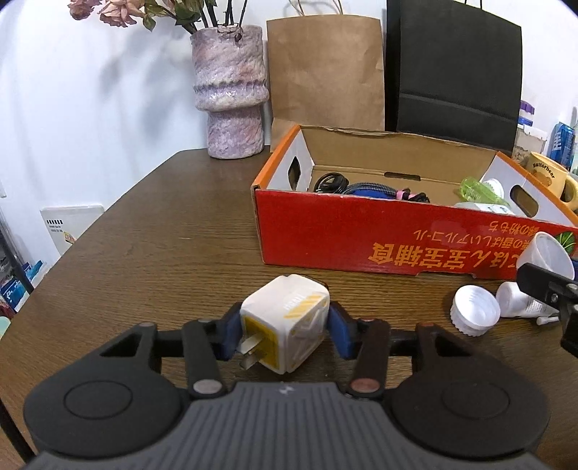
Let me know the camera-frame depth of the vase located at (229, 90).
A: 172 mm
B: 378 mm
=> B
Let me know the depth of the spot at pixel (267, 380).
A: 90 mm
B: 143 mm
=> B
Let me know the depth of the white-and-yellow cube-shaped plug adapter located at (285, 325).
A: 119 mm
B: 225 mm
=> A
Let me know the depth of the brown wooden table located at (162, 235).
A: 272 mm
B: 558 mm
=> A
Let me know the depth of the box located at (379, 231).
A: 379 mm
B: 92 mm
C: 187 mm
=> C
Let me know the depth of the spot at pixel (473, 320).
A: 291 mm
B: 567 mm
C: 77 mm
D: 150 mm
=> D
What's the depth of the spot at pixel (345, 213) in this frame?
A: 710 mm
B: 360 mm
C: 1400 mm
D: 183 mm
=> D
